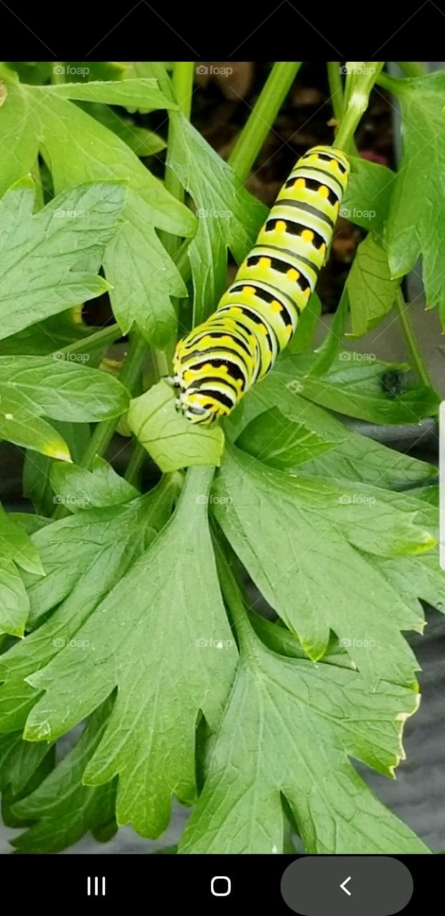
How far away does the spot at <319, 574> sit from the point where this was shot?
18.9 cm.

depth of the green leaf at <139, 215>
18.5 cm.

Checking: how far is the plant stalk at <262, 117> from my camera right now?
20.6 cm.

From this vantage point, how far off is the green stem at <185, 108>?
19.8 cm.

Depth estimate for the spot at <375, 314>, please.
20.9 cm.

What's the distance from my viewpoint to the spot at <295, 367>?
20.5 cm.

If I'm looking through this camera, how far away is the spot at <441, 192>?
19.1 cm.

